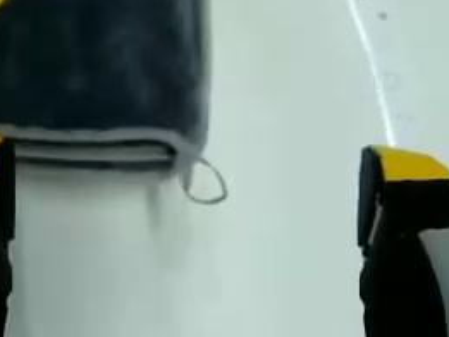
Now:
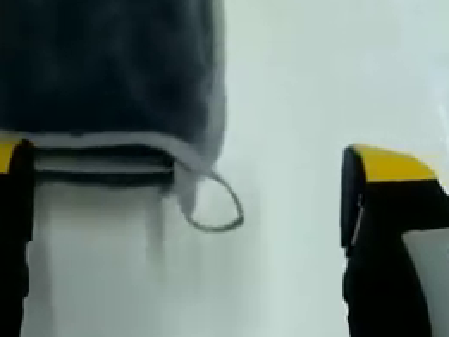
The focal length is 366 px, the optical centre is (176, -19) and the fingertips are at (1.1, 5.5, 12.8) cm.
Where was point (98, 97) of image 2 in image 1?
[111, 100]
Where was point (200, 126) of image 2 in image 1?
[192, 123]
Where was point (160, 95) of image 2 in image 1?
[162, 99]
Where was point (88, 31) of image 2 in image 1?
[103, 49]
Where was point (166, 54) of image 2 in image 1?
[166, 67]
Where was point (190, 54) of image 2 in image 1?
[185, 67]
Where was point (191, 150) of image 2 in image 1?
[186, 141]
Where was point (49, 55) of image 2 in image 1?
[70, 66]
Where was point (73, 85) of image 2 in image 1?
[90, 90]
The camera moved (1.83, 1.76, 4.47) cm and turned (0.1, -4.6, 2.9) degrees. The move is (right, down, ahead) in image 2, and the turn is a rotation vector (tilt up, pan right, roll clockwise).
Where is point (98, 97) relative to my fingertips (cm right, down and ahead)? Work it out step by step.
Match in image 1: (111, 100)
Lens distortion: small
With the camera's turn undone = (111, 100) rotated by (-0.1, 4.6, -2.9) degrees = (147, 102)
Disparity in x = 147 − 98 = 49 px
Pixels from centre = 147 − 176 = -29 px
Depth = (focal length × move right − pixels from centre × move ahead) / disparity = (366 × 1.83 − (-29) × 4.47) / 49 = (669.78 − (-129.63)) / 49 = 799.41 / 49 = 16.3 cm
Right of the camera ≈ -3.6 cm
Down from the camera ≈ 5.4 cm
From the fingertips = (right, down, depth) − fingertips = (-3.6, 5.4, 16.3) − (1.1, 5.5, 12.8) = (-4.7, -0.1, 3.5) cm
Would the fingertips close on that exact spot? no
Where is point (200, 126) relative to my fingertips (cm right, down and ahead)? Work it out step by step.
Match in image 1: (192, 123)
Lens distortion: small
With the camera's turn undone = (192, 123) rotated by (-0.1, 4.6, -2.9) degrees = (229, 123)
Disparity in x = 229 − 200 = 29 px
Pixels from centre = 229 − 176 = 53 px
Depth = (focal length × move right − pixels from centre × move ahead) / disparity = (366 × 1.83 − 53 × 4.47) / 29 = (669.78 − 236.91) / 29 = 432.87 / 29 = 14.9 cm
Right of the camera ≈ 1.0 cm
Down from the camera ≈ 6.2 cm
From the fingertips = (right, down, depth) − fingertips = (1.0, 6.2, 14.9) − (1.1, 5.5, 12.8) = (-0.1, 0.7, 2.1) cm
Would the fingertips close on that exact spot? no
